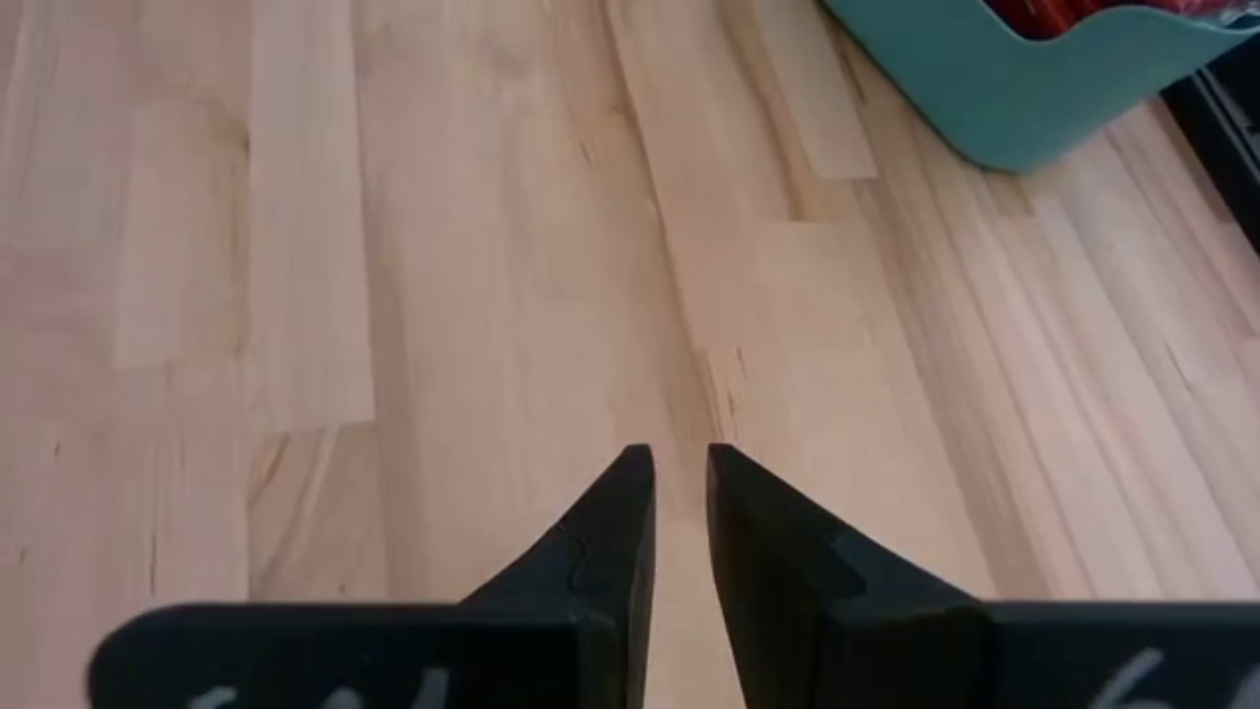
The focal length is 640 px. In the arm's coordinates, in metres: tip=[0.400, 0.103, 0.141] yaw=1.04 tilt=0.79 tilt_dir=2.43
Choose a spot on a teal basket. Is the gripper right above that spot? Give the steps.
Teal basket: at (1016, 95)
Going straight down, the gripper lands at: (581, 564)
Gap right in the image ≈ 0.209 m
Gap up in the image ≈ 0.227 m
Image right, in the arm's axes = (cos(yaw), sin(yaw)) = (cos(1.04), sin(1.04)) = (0.506, 0.862)
Image up, in the arm's axes = (-sin(yaw), cos(yaw)) = (-0.862, 0.506)
Move = gap right · image right + gap up · image up = 0.209 · (0.506, 0.862) + 0.227 · (-0.862, 0.506) = (-0.090, 0.295) m
Target = tip + move = (0.400, 0.103) + (-0.090, 0.295) = (0.310, 0.398) m
Distance to move = √((-0.090)² + 0.295²) = 0.308 m
Lined up (within 0.02 m)? 0.308 ≥ 0.02, so no
